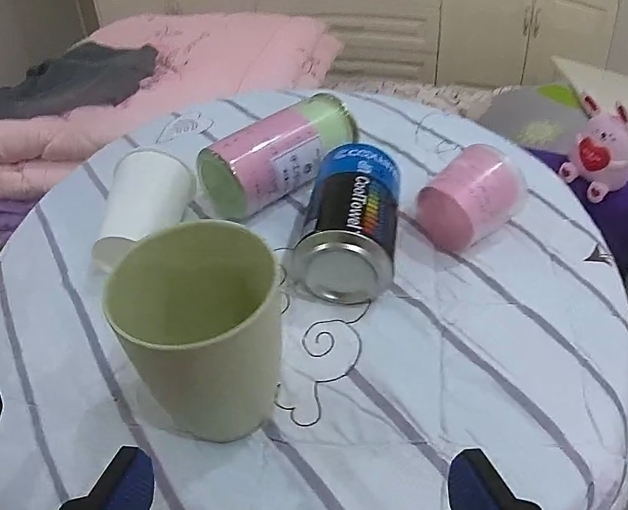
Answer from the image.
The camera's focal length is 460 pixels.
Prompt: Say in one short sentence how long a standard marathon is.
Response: A standard marathon is about 42.2 kilometres long.

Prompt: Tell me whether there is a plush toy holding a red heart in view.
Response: Yes, a pink plush toy with a red heart is on the right.

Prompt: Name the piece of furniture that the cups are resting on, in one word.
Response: Table

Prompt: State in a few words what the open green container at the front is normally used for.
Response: Holding drinks

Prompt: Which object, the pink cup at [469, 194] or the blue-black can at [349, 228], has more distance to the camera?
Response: The pink cup.

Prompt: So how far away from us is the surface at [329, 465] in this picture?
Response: Approx. 224mm.

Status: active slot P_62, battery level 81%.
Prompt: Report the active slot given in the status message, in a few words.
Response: Slot P_62

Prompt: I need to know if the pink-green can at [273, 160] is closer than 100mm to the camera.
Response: No.

